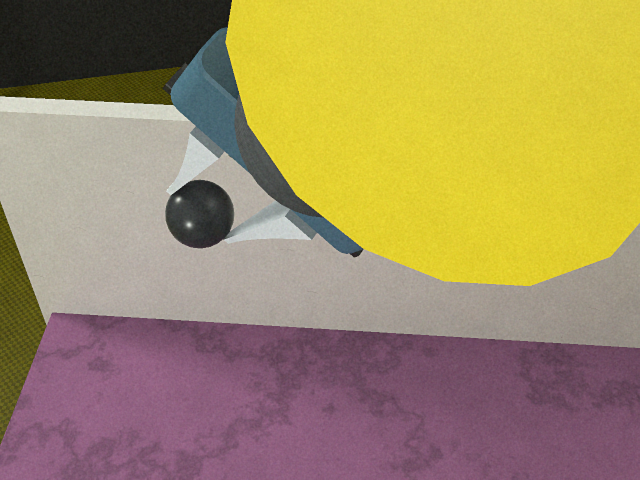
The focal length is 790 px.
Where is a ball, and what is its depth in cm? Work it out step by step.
Location: (199, 214)
Edges: (173, 234), (227, 194)
Size in the image = sqrt((227 - 173)^2 + (234 - 194)^2) = 67 px
Physical size ≈ 3.8 cm
Depth = focal length * physical size / size in the image = 790 * 3.8 / 67 = 44.8 cm
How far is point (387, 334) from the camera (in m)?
0.813
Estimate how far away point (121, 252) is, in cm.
75.3
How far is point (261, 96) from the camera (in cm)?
19.9
